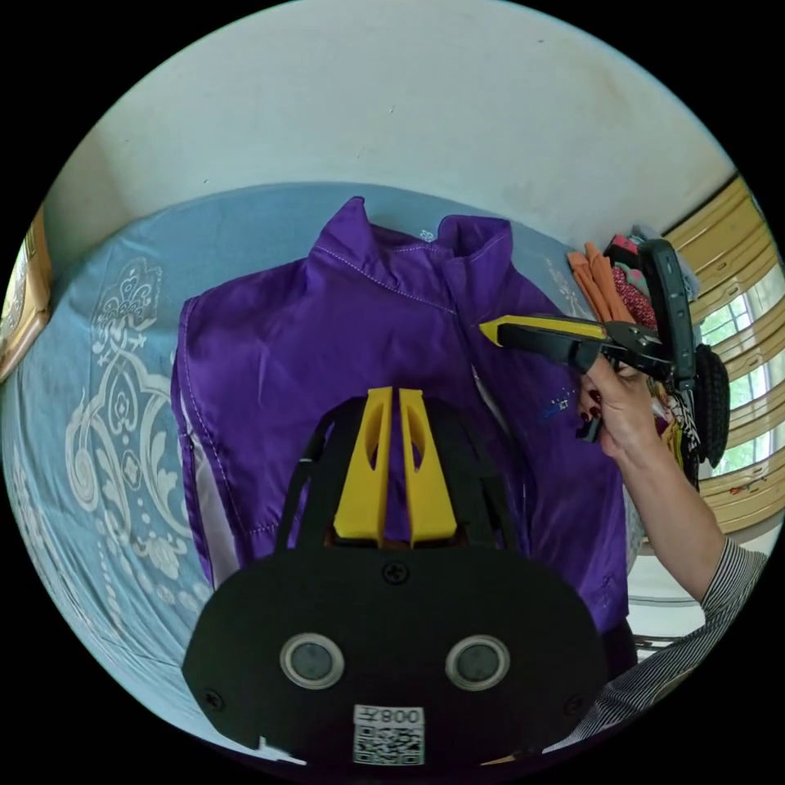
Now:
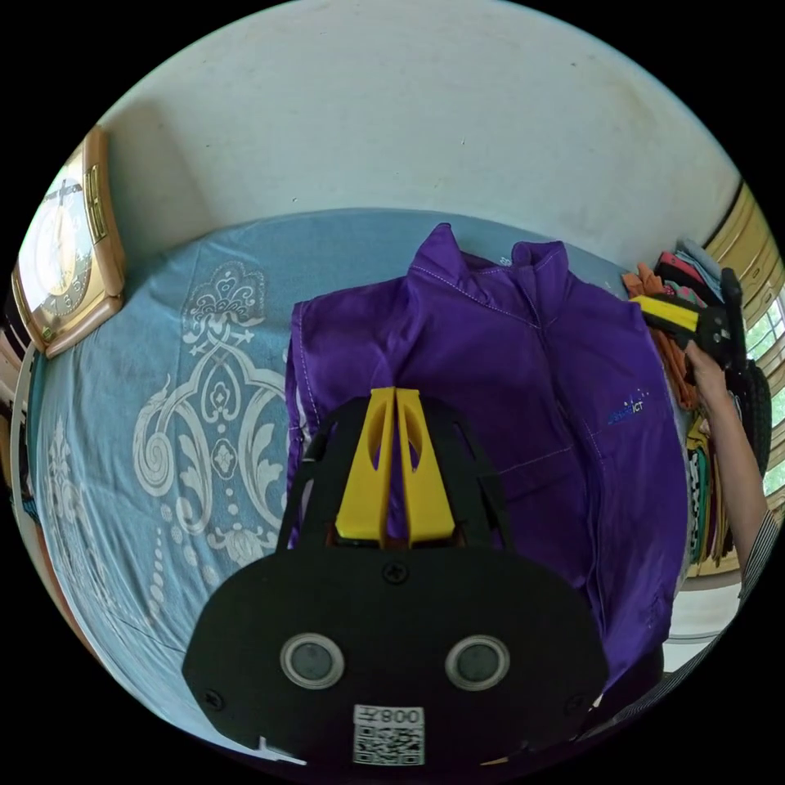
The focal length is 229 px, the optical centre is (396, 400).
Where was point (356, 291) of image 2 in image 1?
[244, 279]
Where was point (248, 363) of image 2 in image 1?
[142, 369]
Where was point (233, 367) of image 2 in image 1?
[130, 375]
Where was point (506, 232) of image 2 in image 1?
[435, 204]
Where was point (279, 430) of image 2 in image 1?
[170, 438]
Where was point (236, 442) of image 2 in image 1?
[138, 453]
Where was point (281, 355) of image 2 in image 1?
[169, 358]
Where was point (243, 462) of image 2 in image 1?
[146, 472]
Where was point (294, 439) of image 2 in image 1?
[184, 447]
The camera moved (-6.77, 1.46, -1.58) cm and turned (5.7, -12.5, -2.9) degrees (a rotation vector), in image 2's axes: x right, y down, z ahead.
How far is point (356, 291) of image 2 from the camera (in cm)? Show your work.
Match in image 1: (244, 279)
Lens distortion: too large to triangulate
Depth ≈ 27.0 cm
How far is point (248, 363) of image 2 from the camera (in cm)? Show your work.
Match in image 1: (142, 369)
Lens distortion: too large to triangulate
Depth ≈ 24.0 cm
